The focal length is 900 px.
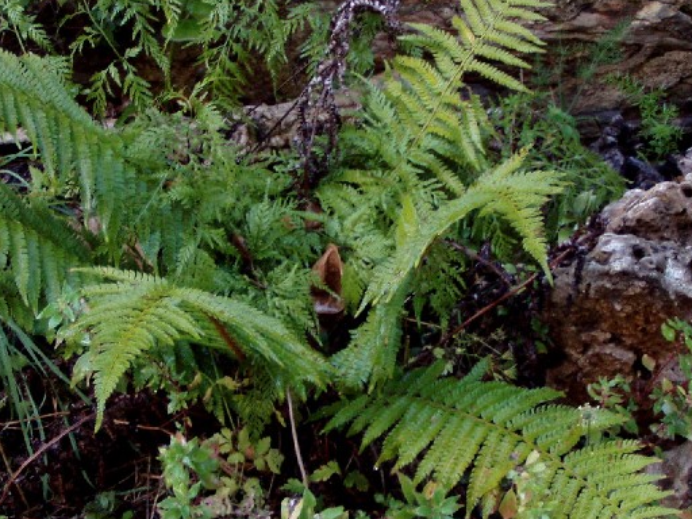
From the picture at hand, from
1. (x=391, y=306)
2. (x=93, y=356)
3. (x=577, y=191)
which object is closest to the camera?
(x=93, y=356)

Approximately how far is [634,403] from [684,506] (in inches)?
12.2

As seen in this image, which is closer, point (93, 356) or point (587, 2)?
point (93, 356)

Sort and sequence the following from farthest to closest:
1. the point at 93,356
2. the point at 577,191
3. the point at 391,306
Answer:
the point at 577,191 → the point at 391,306 → the point at 93,356

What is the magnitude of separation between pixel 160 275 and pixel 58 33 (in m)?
1.36

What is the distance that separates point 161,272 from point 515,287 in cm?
108

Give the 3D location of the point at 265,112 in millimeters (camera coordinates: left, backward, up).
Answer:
(315, -3589, 576)

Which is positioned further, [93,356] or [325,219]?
[325,219]

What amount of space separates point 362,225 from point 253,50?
1.28 m

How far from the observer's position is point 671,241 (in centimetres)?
266

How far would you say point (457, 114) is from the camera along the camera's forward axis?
2.98 meters

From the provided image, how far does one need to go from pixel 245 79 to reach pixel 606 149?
1.50 m

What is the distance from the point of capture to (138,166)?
279 centimetres

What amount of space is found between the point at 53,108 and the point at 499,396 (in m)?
1.50

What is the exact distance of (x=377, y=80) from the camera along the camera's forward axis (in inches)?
147

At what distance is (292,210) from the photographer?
2.88 metres

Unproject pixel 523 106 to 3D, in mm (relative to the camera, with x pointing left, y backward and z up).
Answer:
(-715, -3623, 616)

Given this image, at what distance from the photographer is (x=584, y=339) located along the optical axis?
270 centimetres

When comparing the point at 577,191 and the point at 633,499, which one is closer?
the point at 633,499

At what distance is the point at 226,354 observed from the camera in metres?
2.67

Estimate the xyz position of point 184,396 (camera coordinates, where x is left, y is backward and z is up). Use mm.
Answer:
(440, -2483, -375)

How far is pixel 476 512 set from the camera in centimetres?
261

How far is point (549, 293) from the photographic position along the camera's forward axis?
277cm
